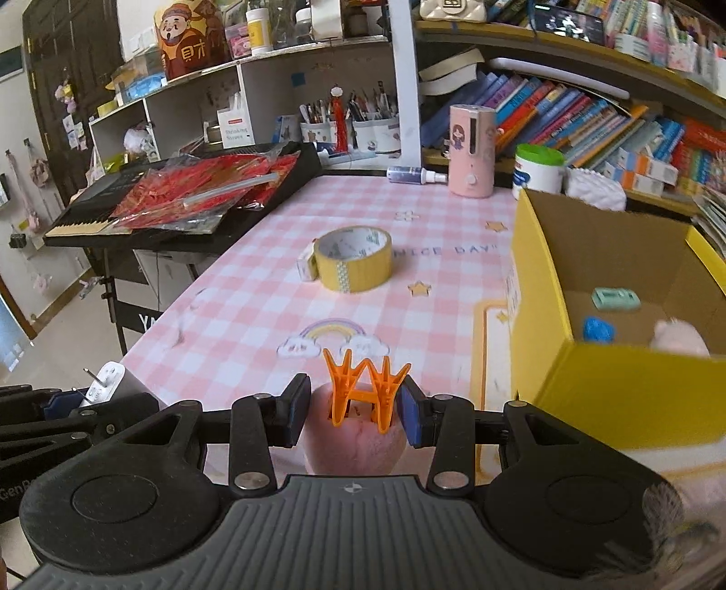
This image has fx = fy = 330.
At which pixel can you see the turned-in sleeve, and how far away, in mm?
This photo doesn't show any turned-in sleeve.
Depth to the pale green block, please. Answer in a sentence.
In this image, the depth of the pale green block is roughly 307 millimeters.
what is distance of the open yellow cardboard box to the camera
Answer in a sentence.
The range from the camera to the open yellow cardboard box is 227 millimeters.
